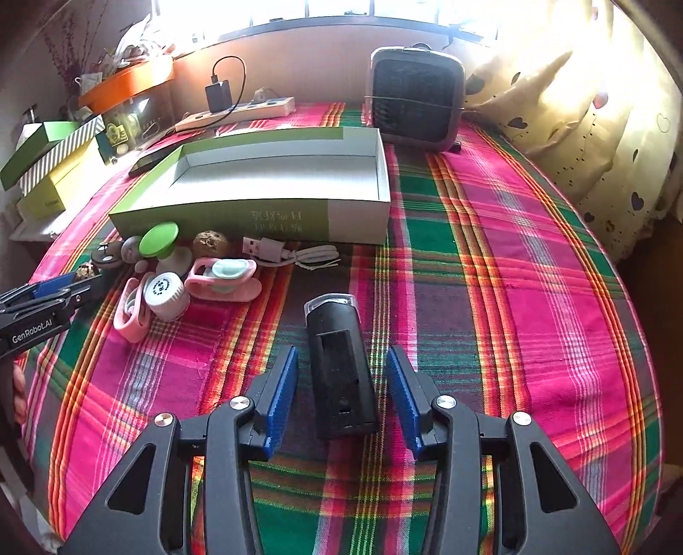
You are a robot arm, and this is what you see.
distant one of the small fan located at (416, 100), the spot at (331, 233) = small fan located at (416, 100)
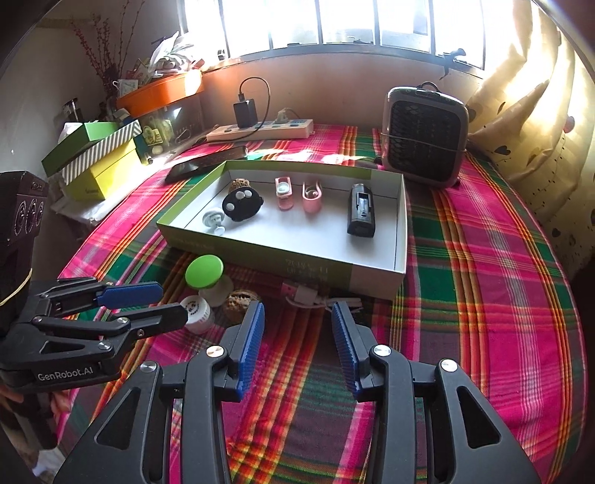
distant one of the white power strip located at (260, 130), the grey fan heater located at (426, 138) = white power strip
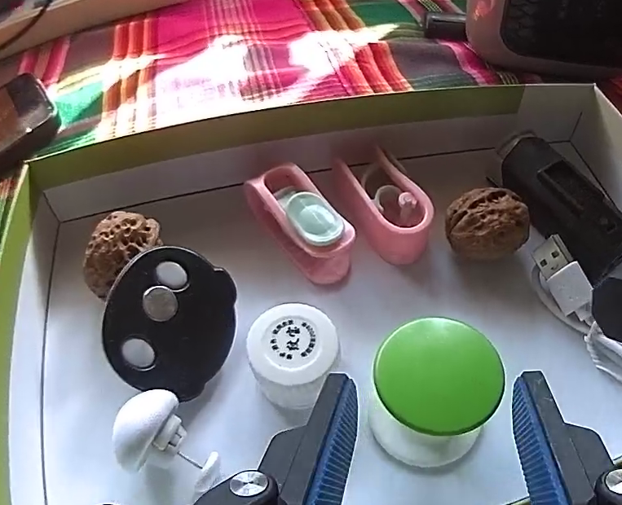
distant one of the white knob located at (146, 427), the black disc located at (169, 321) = black disc
